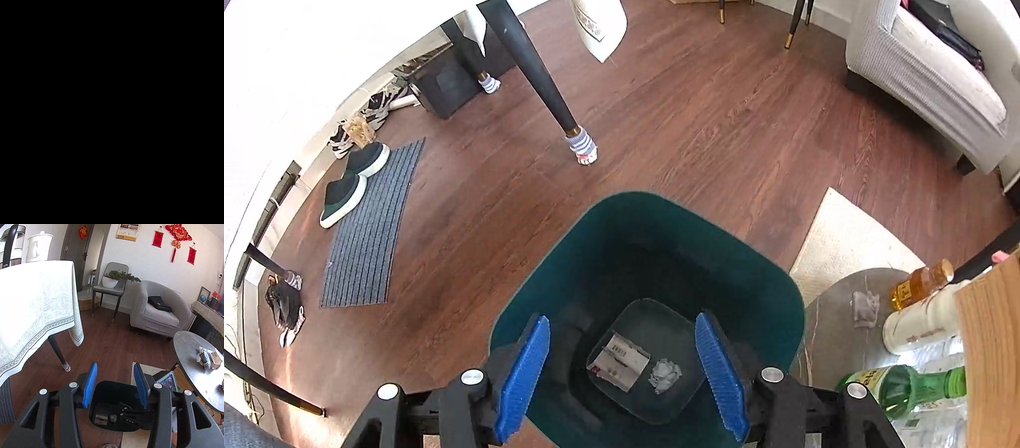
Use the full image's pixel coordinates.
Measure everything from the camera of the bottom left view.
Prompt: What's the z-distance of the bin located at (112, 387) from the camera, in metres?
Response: 0.464

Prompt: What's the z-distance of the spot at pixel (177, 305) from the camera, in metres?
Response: 1.189

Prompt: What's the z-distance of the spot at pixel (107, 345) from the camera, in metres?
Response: 1.064

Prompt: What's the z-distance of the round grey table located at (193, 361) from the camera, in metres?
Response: 0.282

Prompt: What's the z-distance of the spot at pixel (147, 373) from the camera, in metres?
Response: 0.855

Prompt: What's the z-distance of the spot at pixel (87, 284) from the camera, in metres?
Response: 2.927

